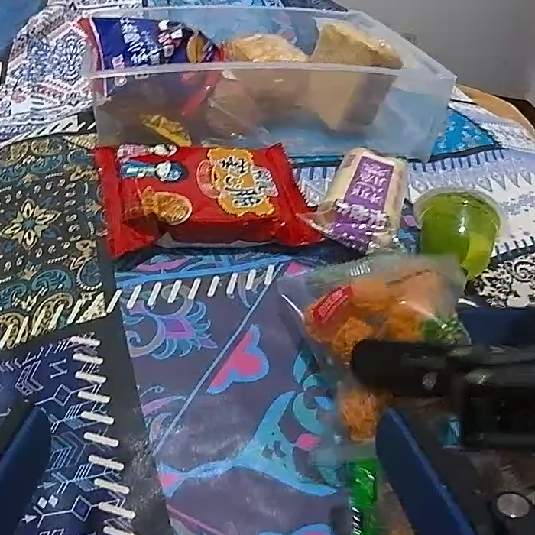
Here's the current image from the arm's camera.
Prompt: In a frame centered on the green jelly cup at [458, 231] with image x pointing right, is the x coordinate of the purple-labelled bar at [363, 197] positive or negative?
Response: Negative.

Prompt: If the green jelly cup at [458, 231] were knocked directly away from the red cracker pack at [208, 199], would it slide toward the right or left edge of the picture?
Response: Right.

Prompt: If the centre marker had to be moved to sit on the purple-labelled bar at [363, 197], should the marker go left or right?
Response: Right.

